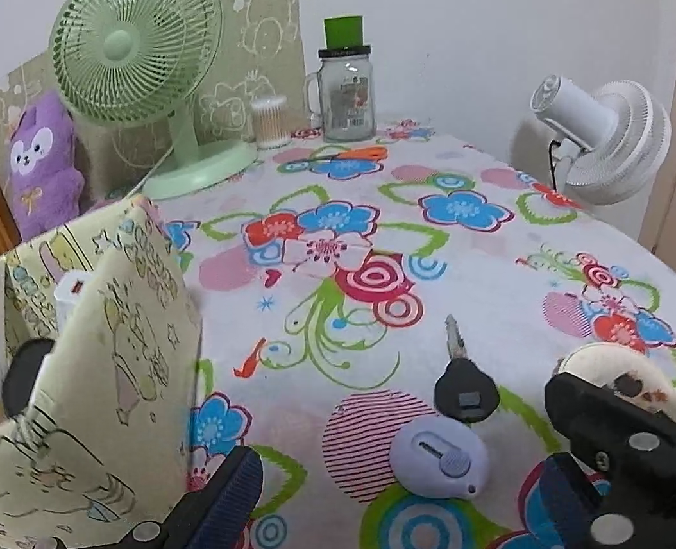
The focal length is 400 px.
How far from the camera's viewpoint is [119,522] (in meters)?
0.099

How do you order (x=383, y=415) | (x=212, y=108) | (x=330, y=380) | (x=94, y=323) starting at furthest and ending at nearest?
(x=212, y=108) → (x=330, y=380) → (x=383, y=415) → (x=94, y=323)

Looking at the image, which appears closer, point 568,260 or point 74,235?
point 74,235

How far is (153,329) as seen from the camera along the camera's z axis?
0.165m

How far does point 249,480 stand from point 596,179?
76.1 cm

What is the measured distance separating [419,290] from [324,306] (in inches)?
2.42

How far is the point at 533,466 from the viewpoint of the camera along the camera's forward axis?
139mm

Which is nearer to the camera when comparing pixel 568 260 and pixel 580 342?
pixel 580 342

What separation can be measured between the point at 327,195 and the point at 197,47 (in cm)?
23.0

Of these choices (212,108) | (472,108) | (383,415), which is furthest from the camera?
(472,108)

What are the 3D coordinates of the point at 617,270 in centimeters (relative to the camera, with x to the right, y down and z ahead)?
(21.0, -1.2, 24.7)

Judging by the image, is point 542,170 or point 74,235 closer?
point 74,235

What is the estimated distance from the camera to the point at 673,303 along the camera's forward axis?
0.209m

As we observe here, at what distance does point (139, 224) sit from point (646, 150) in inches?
29.09

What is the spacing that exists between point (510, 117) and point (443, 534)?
84.0 centimetres

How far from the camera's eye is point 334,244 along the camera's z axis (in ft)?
1.001

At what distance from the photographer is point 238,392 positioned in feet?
0.654

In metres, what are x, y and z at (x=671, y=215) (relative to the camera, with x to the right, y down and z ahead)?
(1.016, -0.245, 0.905)

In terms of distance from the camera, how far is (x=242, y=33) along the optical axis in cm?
53.8

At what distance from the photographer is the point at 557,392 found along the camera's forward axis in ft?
0.324

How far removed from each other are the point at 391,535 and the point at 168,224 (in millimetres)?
380

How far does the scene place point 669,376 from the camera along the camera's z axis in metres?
0.160

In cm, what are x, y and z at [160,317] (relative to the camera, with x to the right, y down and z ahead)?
(-8.7, 1.7, 17.7)
